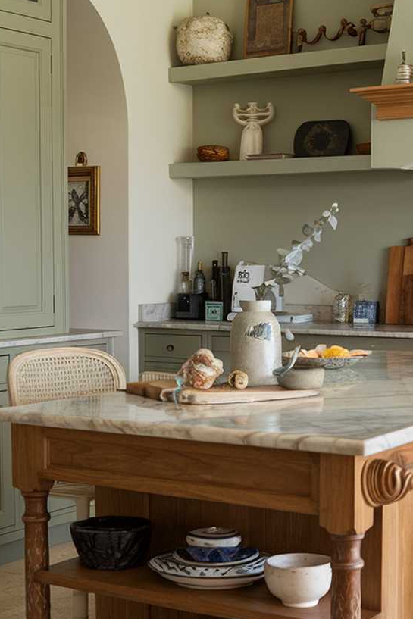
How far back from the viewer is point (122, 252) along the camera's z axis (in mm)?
5681

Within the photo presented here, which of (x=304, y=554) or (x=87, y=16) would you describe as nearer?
(x=304, y=554)

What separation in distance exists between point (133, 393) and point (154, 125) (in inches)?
126

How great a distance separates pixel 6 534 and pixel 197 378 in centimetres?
214

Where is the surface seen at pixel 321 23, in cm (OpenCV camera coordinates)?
(60, -149, 567)

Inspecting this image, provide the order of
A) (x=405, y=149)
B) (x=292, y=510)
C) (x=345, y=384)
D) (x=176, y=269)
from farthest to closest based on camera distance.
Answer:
(x=176, y=269), (x=405, y=149), (x=345, y=384), (x=292, y=510)

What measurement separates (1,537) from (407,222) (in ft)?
8.28

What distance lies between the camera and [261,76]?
19.0 ft

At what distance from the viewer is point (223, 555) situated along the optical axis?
2.53 meters

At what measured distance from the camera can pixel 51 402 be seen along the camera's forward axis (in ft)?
9.21

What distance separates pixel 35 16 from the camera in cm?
468

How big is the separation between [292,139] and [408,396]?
10.8ft

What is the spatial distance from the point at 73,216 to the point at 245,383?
326 centimetres

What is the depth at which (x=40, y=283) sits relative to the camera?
474 cm

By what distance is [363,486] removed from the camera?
218cm

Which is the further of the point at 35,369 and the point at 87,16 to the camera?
the point at 87,16

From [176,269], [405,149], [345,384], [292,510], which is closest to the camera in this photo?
[292,510]

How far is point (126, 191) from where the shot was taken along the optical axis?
222 inches

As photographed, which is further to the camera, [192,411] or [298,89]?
[298,89]

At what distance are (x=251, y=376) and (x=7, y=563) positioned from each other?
213cm

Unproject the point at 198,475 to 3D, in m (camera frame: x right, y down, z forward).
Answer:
(-0.02, 0.37, 2.40)

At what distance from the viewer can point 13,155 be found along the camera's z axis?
15.1 ft

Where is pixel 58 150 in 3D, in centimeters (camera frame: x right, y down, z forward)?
(-65, -70, 481)
